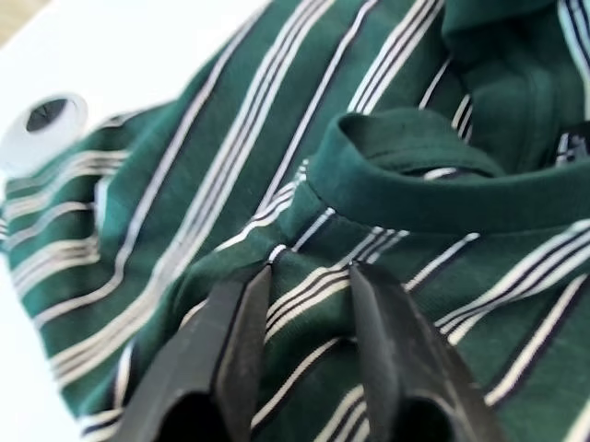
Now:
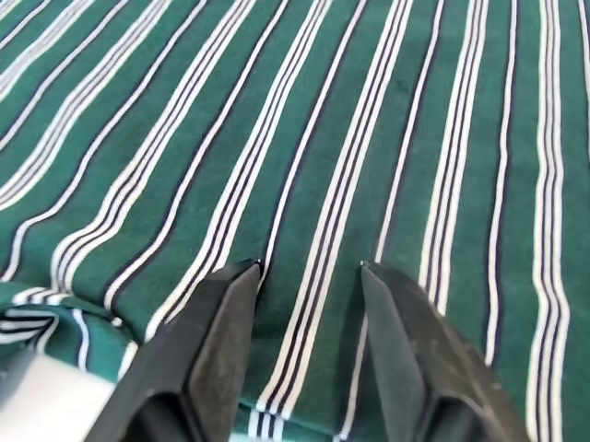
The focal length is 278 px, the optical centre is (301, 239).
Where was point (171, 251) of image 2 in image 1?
moved
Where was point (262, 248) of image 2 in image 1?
moved
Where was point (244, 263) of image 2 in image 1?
on the gripper
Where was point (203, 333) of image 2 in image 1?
on the gripper
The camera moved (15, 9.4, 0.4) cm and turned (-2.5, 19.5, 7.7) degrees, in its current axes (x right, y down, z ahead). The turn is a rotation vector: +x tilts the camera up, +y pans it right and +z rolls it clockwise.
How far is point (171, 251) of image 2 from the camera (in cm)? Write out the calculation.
In image 1: it moved, so can't triangulate
Estimated depth ≈ 10.8 cm
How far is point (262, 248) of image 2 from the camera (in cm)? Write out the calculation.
In image 1: it moved, so can't triangulate
Estimated depth ≈ 10.8 cm
